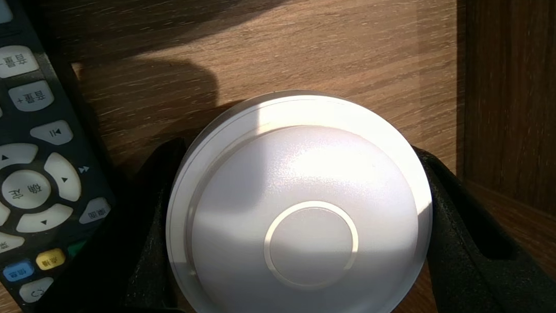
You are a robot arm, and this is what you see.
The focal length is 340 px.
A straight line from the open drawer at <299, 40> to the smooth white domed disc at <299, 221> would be 8.0 cm long.
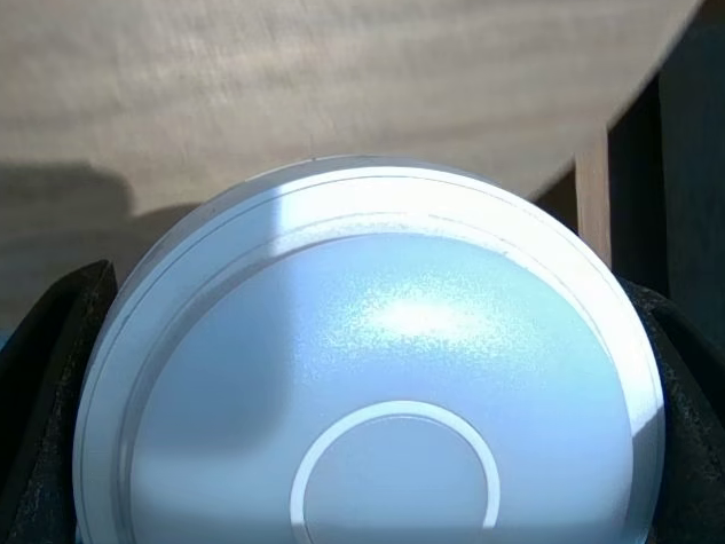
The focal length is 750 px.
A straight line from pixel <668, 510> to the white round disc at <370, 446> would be 4.1 cm long.
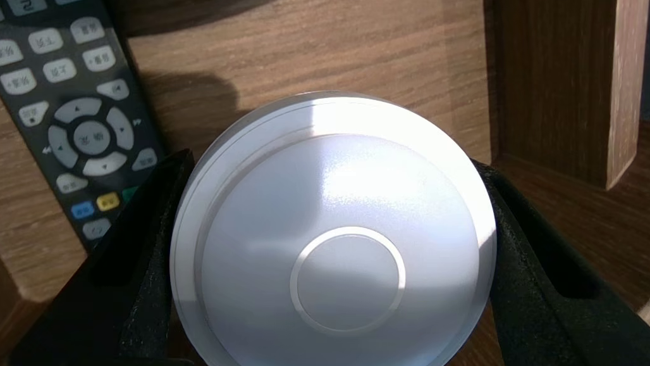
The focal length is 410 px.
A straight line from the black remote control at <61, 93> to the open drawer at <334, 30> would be 11.4 cm long.
